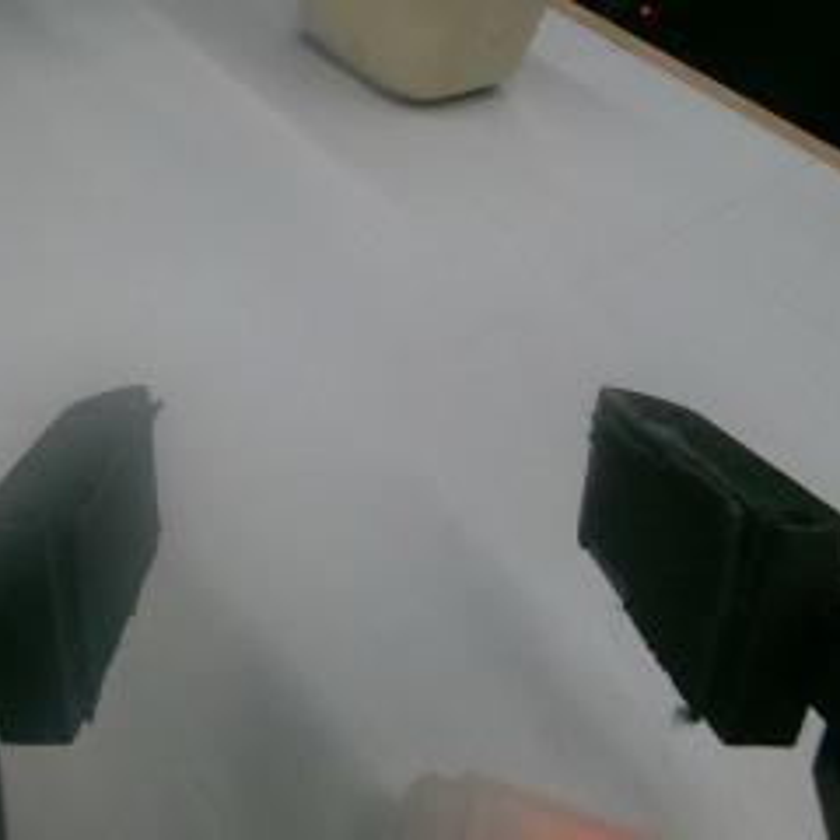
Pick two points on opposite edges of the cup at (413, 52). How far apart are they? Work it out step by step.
Real size ≈ 8.5 cm
Edge pixels: (323, 52), (526, 52)
Apparent size = 526 - 323 = 203 px
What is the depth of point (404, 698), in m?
0.138
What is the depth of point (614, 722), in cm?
14.4
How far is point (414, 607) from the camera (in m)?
0.151
